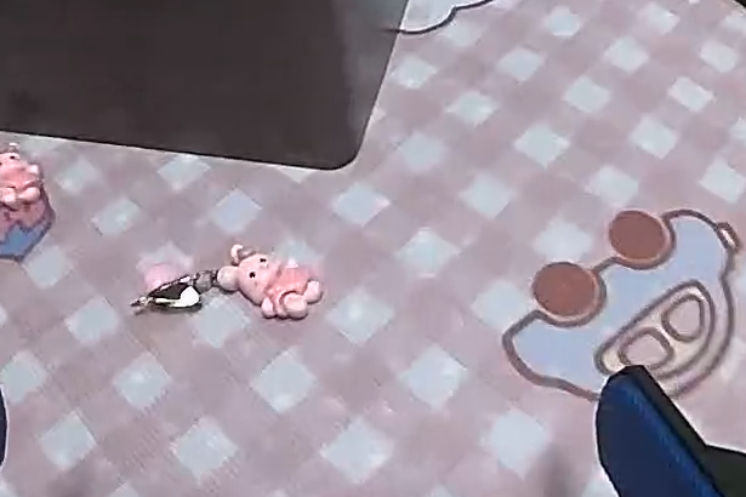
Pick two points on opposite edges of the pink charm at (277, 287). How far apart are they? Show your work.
True size ≈ 2.2 cm
Opposite edges: (232, 265), (312, 305)
Apparent size = √((312 − 232)² + (305 − 265)²) = 89 px
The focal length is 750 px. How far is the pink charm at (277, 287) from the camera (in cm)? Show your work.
Distance from the camera = focal length × true size ÷ apparent size = 750 × 2.2 ÷ 89 = 18.5 cm
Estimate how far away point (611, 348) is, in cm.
16.0
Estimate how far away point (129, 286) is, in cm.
19.3
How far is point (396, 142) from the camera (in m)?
0.21
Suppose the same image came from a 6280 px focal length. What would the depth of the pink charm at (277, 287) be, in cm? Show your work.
Distance from the camera = focal length × true size ÷ apparent size = 6280 × 2.2 ÷ 89 = 155.2 cm
